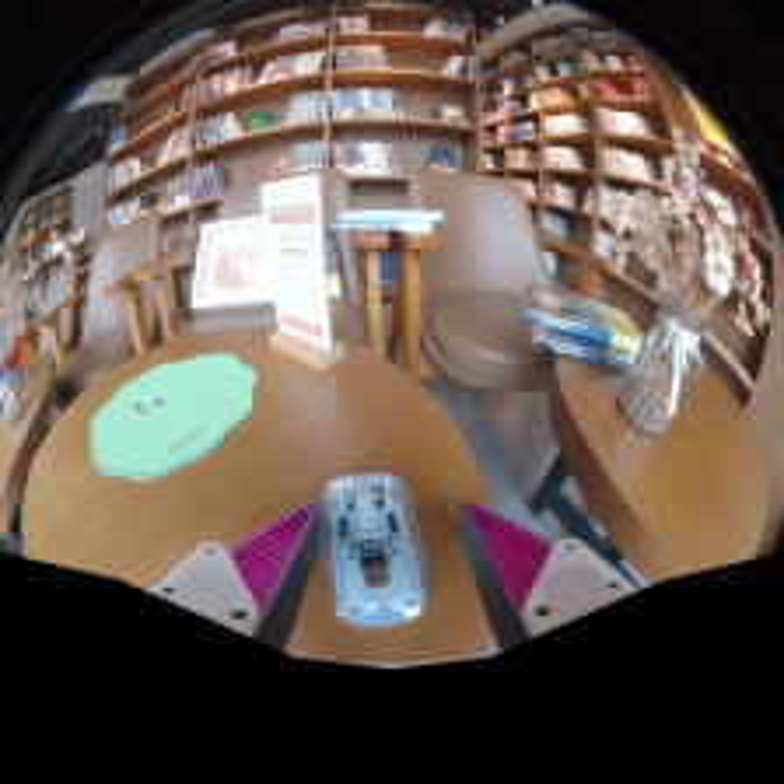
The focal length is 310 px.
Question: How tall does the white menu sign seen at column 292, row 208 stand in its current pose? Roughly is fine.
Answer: I'd say 8 inches.

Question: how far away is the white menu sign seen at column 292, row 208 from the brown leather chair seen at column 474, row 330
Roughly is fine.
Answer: roughly 19 inches

